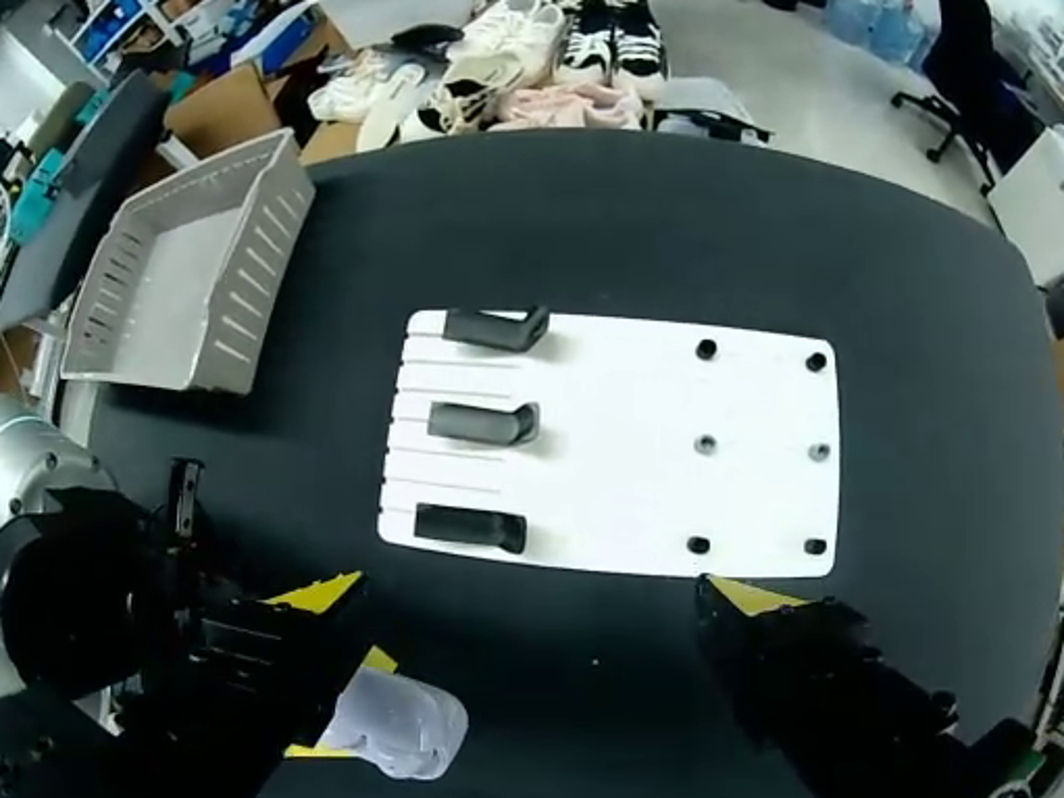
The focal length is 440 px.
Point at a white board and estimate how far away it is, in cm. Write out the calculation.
Pixel: (609, 446)
Edge pixels: (603, 572), (625, 319)
Span in the image = √((625 - 603)² + (572 - 319)²) = 254 px
Real span ≈ 15.9 cm
Depth = focal length × real span / span in the image = 440 × 15.9 / 254 = 27.5 cm
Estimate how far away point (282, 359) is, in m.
0.318
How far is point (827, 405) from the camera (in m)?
0.246
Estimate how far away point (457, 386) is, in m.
0.282
